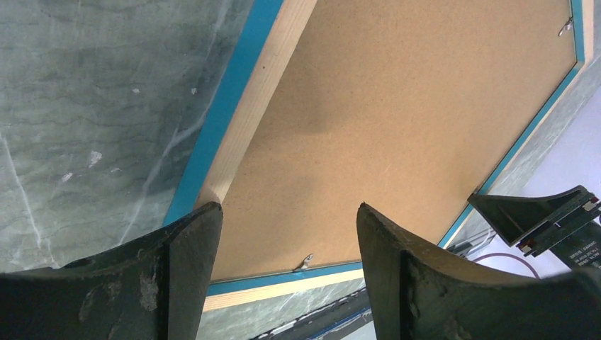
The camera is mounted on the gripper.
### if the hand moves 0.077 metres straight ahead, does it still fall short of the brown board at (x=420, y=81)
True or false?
True.

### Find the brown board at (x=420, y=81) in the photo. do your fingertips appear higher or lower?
In the photo, the fingertips appear lower than the brown board at (x=420, y=81).

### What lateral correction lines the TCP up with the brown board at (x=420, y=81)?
Estimate: 3.5 inches right.

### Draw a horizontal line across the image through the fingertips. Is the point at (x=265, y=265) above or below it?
The point at (x=265, y=265) appears below the fingertips in the image.

